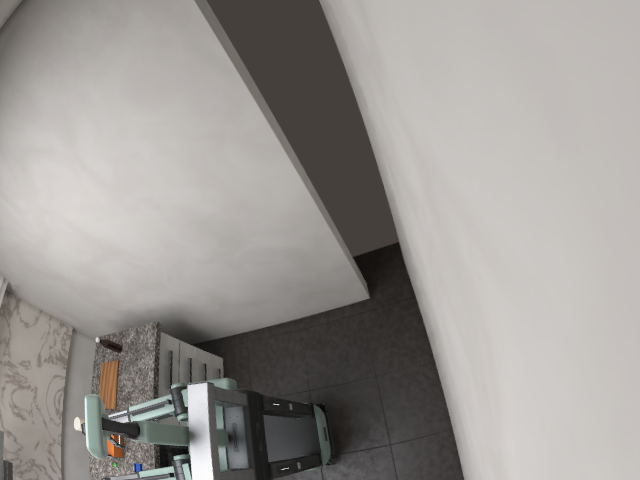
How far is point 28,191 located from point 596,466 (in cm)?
191.0

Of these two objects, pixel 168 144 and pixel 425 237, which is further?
pixel 168 144

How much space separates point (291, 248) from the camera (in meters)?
1.809

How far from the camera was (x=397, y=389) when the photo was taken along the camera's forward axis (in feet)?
6.759

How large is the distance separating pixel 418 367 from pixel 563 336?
2.198m

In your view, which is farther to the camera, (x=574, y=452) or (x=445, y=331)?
(x=445, y=331)

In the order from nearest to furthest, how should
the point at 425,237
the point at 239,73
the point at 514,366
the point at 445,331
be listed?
the point at 514,366 → the point at 425,237 → the point at 445,331 → the point at 239,73

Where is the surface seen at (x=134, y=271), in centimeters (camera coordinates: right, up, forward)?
(-114.9, -19.5, 176.4)

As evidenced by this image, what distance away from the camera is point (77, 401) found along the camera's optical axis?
6.813 feet

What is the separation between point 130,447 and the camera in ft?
4.903

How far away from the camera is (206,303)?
2.206 meters

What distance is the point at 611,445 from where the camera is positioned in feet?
0.290

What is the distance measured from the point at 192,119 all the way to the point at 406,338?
1.989 m

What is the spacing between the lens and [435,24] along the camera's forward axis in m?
0.176

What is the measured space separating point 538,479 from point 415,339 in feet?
6.980

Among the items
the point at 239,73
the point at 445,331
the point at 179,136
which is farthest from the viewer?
the point at 179,136

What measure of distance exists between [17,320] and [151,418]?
70.13 inches

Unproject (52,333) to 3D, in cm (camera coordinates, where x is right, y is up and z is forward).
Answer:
(-233.9, -81.7, 205.0)

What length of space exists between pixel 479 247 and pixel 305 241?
150.8cm

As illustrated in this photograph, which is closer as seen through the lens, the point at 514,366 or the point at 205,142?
the point at 514,366

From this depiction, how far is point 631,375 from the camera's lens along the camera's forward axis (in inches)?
3.08

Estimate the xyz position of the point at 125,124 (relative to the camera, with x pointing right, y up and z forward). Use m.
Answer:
(-0.733, 0.436, 1.009)

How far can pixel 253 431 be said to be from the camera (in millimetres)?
1244
